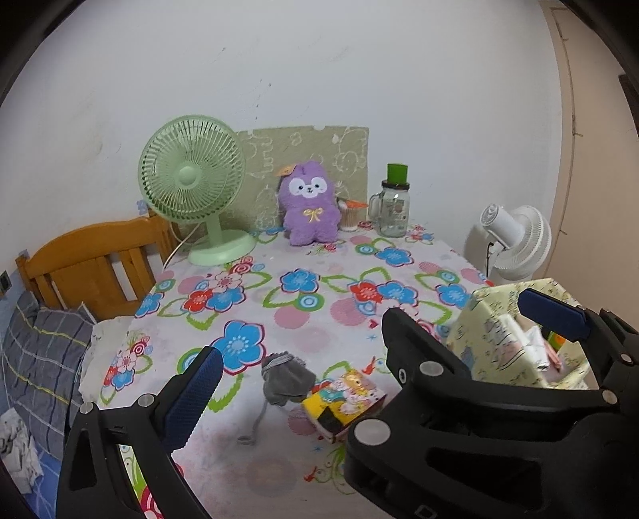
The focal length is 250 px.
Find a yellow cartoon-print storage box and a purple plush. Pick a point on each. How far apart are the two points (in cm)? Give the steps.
Yellow cartoon-print storage box: at (478, 330), depth ≈ 22.9 cm
Purple plush: at (307, 193), depth ≈ 55.9 cm
Difference across the image ≈ 33.2 cm
Depth difference = 55.9 - 22.9 = 33.0 cm
Total distance = √(difference across the image² + depth difference²) = √(33.2² + 33.0²) = 46.8 cm
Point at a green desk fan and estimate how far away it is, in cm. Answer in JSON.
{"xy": [191, 165], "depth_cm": 35.8}
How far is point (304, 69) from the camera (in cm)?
47.0
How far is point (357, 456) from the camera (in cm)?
4.5
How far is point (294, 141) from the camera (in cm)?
57.9
